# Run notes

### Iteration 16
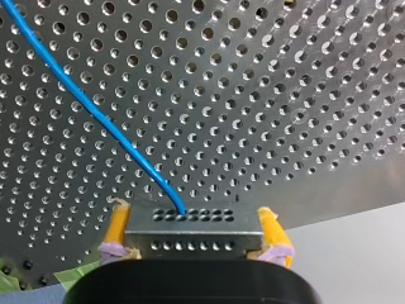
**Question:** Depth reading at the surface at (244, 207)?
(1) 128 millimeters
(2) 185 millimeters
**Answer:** (1) 128 millimeters

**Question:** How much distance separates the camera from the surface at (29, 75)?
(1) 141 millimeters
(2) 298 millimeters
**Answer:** (2) 298 millimeters

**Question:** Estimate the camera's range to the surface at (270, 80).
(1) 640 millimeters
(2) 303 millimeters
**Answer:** (2) 303 millimeters

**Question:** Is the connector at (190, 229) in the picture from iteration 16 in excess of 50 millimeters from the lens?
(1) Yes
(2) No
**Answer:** (1) Yes

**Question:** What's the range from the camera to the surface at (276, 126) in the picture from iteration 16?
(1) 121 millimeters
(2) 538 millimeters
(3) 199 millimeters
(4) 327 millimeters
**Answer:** (4) 327 millimeters


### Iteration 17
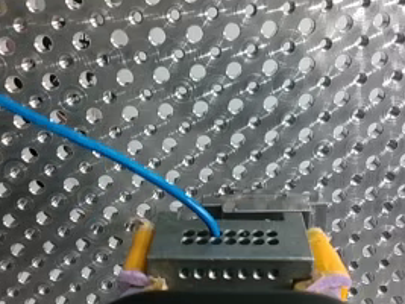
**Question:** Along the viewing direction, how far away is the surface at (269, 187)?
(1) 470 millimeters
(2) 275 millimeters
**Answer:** (2) 275 millimeters


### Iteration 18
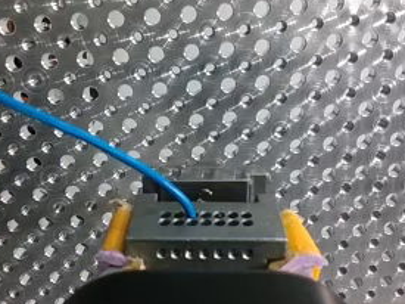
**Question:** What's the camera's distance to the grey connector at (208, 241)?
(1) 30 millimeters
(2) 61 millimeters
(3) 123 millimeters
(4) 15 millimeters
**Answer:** (3) 123 millimeters

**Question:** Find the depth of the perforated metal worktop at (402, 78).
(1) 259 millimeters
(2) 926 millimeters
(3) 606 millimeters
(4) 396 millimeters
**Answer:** (1) 259 millimeters

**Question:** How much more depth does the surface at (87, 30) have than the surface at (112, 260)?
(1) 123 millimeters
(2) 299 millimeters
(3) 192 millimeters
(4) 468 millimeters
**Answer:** (1) 123 millimeters


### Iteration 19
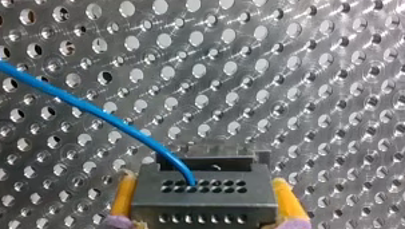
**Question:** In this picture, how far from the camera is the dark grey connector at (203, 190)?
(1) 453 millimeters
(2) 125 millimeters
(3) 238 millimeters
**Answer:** (2) 125 millimeters


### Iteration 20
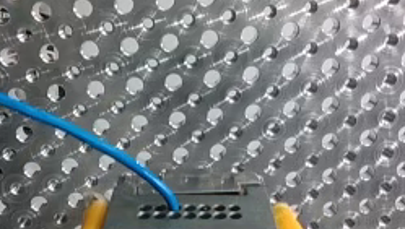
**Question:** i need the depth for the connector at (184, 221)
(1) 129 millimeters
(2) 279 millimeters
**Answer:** (1) 129 millimeters

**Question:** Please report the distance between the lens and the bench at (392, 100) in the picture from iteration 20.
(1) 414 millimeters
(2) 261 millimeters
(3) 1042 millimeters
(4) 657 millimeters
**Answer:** (2) 261 millimeters

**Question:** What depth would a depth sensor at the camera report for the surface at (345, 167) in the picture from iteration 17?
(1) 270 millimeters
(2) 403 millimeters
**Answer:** (1) 270 millimeters

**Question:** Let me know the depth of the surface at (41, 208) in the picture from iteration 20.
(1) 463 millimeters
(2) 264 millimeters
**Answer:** (2) 264 millimeters

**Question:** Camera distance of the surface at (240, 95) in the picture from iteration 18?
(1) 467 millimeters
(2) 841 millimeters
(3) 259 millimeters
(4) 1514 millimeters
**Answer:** (3) 259 millimeters

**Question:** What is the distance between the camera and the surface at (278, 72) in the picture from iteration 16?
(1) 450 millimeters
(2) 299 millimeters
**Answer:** (2) 299 millimeters

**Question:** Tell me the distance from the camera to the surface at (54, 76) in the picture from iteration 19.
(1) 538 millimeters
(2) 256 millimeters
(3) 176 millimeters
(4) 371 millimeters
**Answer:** (2) 256 millimeters

